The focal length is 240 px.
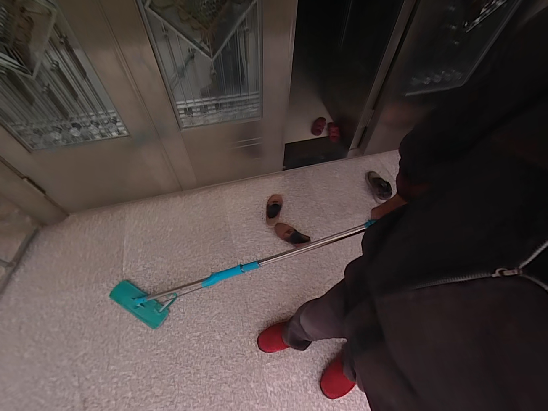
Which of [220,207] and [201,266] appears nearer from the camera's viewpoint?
[201,266]

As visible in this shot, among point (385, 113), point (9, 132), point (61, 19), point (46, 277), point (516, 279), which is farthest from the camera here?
point (385, 113)

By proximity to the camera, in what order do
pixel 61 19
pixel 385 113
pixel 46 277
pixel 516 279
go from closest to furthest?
pixel 516 279, pixel 61 19, pixel 46 277, pixel 385 113

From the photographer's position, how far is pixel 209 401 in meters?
0.98

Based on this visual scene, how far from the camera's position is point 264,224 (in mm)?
1466

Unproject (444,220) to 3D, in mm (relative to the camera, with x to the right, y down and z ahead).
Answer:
(405, 36, 580)

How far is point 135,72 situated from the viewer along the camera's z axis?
3.187ft

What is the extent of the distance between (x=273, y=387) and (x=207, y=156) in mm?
1194

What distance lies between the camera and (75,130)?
42.92 inches

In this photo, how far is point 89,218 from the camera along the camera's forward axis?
1395mm

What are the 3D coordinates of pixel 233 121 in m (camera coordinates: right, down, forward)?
(-0.214, -0.442, 1.286)

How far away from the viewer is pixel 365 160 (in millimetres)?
1774

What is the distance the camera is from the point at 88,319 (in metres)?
1.11

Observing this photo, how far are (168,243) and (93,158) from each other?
0.56m

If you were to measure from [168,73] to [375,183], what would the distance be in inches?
53.46

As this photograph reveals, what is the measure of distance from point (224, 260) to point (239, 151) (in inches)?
25.26

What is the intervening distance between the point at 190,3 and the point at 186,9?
0.02m

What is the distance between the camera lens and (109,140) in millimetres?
1173

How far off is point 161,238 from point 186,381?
2.338 ft

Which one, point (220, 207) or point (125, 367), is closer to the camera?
point (125, 367)

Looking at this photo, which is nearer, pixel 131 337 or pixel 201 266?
pixel 131 337

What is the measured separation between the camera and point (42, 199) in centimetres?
124.3

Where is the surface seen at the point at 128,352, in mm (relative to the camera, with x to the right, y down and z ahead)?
(-631, 640, 1052)
